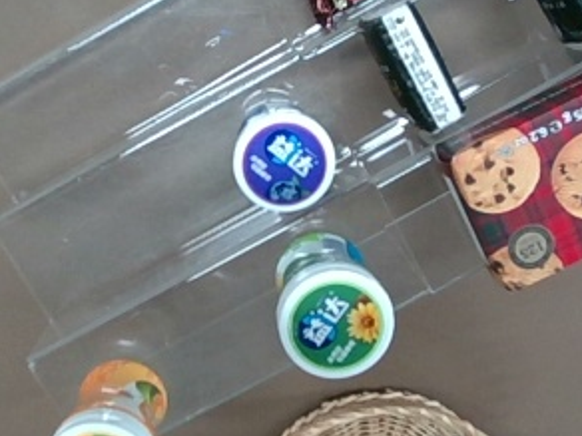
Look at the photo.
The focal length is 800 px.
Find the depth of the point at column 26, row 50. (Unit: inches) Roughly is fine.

Estimated at 21 inches.

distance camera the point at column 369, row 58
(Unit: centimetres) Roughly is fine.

That's 56 centimetres.

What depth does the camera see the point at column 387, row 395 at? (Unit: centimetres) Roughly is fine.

Maybe 61 centimetres.

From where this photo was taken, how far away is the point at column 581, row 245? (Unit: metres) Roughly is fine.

Roughly 0.41 metres from the viewpoint.

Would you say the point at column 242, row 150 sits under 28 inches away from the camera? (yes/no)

Yes

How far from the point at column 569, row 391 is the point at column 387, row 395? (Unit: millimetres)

141 millimetres or so.

